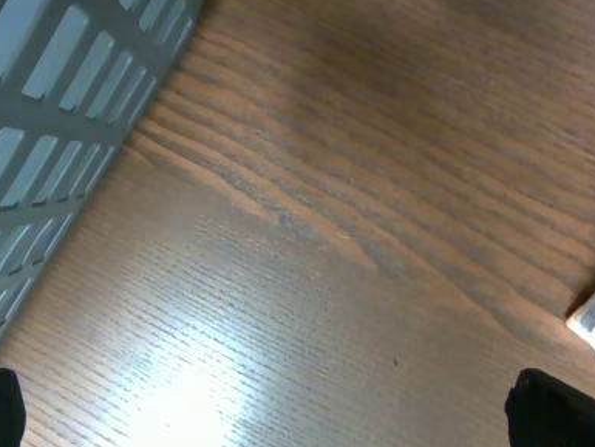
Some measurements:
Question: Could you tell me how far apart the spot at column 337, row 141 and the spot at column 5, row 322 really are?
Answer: 8.1 inches

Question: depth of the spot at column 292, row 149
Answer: 10.8 inches

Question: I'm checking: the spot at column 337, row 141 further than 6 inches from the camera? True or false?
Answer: True

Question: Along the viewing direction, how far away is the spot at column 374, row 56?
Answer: 10.7 inches

